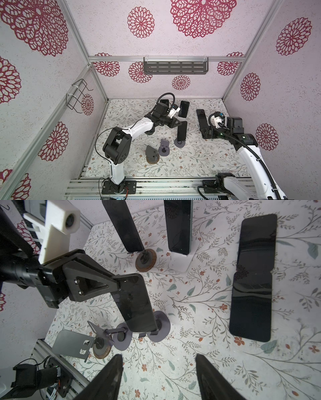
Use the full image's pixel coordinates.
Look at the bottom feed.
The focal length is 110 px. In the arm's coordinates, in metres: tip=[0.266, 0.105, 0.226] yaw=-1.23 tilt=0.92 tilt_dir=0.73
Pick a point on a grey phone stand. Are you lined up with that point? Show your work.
Grey phone stand: at (162, 328)
Spot straight below the gripper: (197, 348)
Offset right in the picture ≈ -0.091 m
Offset up in the picture ≈ 0.050 m
Picture right, in the arm's axes = (cos(yaw), sin(yaw)) = (cos(-1.23), sin(-1.23)) = (0.334, -0.942)
Picture up, in the arm's axes = (-sin(yaw), cos(yaw)) = (0.942, 0.334)
Move = offset right × picture right + offset up × picture up = -0.091 × (0.334, -0.942) + 0.050 × (0.942, 0.334) = (0.017, 0.102) m
Target = tip + move = (0.266, 0.105) + (0.017, 0.102) = (0.283, 0.207) m
Distance to move = √(0.017² + 0.102²) = 0.103 m
Lined up (within 0.02 m)? 0.103 ≥ 0.02, so no
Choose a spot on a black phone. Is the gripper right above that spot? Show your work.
Black phone: at (137, 304)
Spot straight below the gripper: (197, 348)
Offset right in the picture ≈ -0.080 m
Offset up in the picture ≈ 0.078 m
Picture right, in the arm's axes = (cos(yaw), sin(yaw)) = (cos(-1.23), sin(-1.23)) = (0.334, -0.942)
Picture up, in the arm's axes = (-sin(yaw), cos(yaw)) = (0.942, 0.334)
Move = offset right × picture right + offset up × picture up = -0.080 × (0.334, -0.942) + 0.078 × (0.942, 0.334) = (0.047, 0.101) m
Target = tip + move = (0.266, 0.105) + (0.047, 0.101) = (0.313, 0.206) m
Distance to move = √(0.047² + 0.101²) = 0.111 m
Lined up (within 0.02 m)? 0.111 ≥ 0.02, so no
